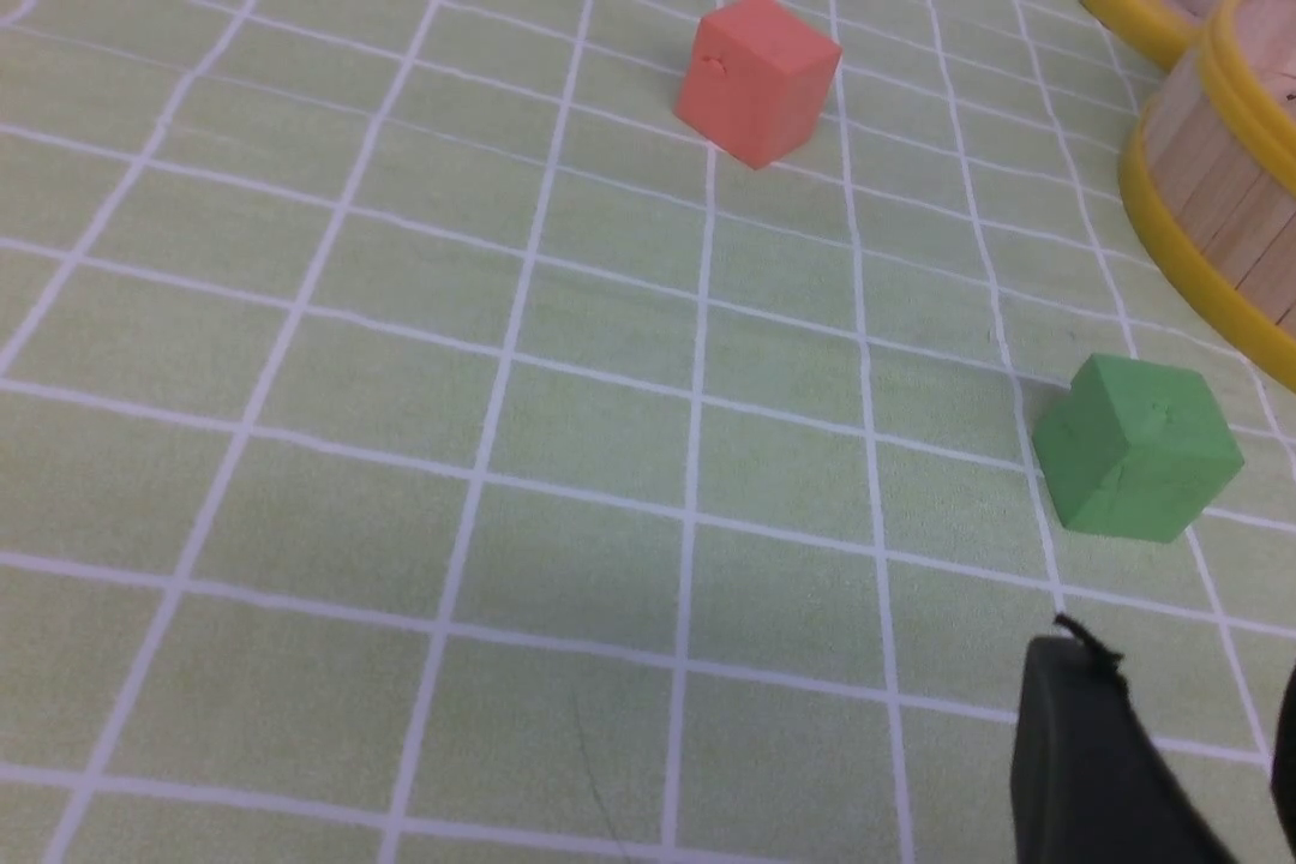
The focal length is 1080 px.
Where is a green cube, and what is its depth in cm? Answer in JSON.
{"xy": [1138, 454], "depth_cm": 27.5}
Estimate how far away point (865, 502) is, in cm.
27.7
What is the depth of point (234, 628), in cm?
20.3
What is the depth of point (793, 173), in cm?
36.8
